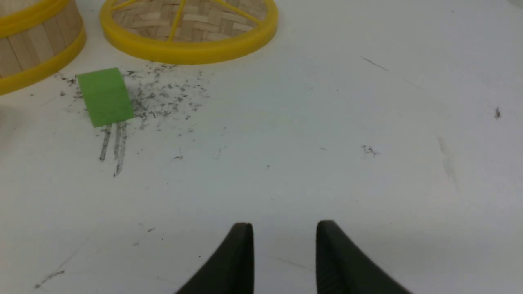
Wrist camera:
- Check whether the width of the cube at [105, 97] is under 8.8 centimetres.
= yes
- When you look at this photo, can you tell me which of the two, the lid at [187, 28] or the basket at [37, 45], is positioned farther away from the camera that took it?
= lid
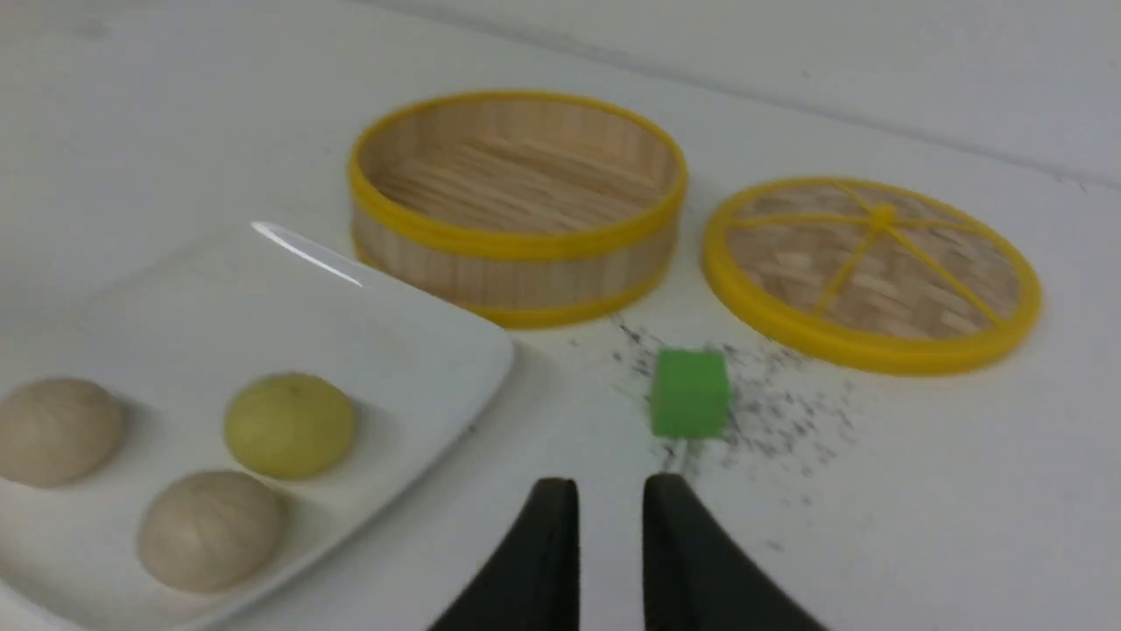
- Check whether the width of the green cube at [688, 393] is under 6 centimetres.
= yes
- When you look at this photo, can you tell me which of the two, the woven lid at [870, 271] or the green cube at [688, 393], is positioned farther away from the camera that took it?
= woven lid
